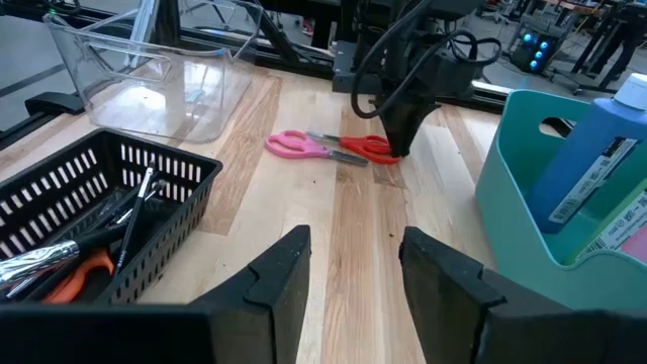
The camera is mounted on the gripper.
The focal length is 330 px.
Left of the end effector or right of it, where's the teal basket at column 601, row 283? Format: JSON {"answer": "right"}
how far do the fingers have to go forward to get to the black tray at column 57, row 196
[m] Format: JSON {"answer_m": 0.12}
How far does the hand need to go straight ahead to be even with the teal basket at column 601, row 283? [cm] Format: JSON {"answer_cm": 5}
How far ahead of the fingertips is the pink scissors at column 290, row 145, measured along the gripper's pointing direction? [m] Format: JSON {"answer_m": 0.29}
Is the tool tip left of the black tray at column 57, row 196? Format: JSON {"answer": false}
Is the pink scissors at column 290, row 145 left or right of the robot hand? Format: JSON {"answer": "left"}
